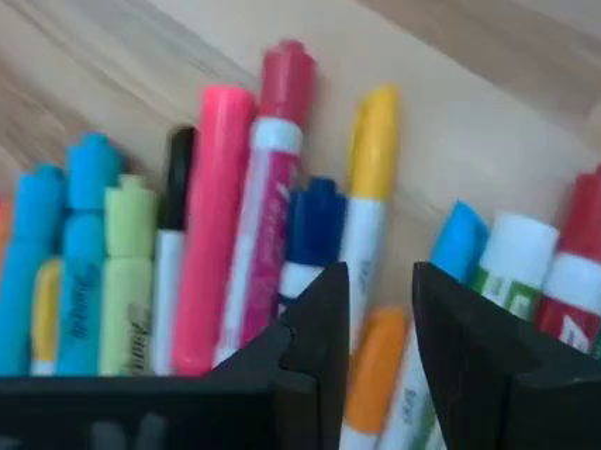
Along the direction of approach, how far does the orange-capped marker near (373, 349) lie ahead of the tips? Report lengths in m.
0.021m.
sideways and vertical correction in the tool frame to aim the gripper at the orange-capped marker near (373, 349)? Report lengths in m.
0.001m to the right, 0.038m down.
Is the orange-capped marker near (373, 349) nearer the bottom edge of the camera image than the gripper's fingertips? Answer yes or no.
Yes.
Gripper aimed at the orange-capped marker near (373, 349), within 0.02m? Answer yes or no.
No.
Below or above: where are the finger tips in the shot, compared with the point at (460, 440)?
Above.
